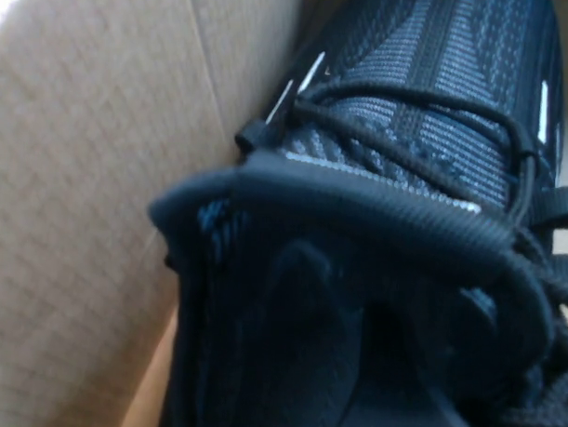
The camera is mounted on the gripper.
The distance between the lens and the spot at pixel column 62, row 144 is 10.4 centimetres.
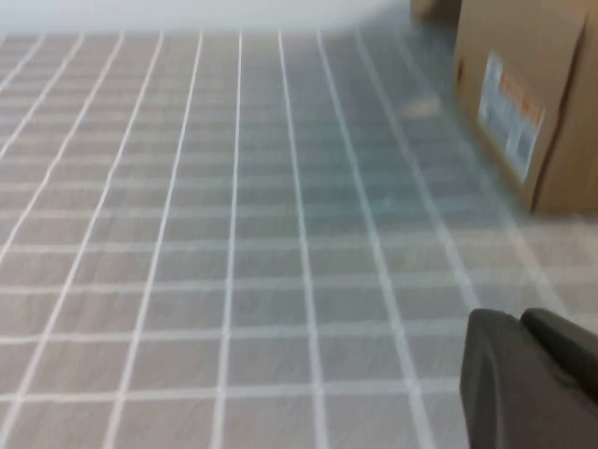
The distance between the lens and the spot at pixel column 496, row 67 is 44.2 centimetres.
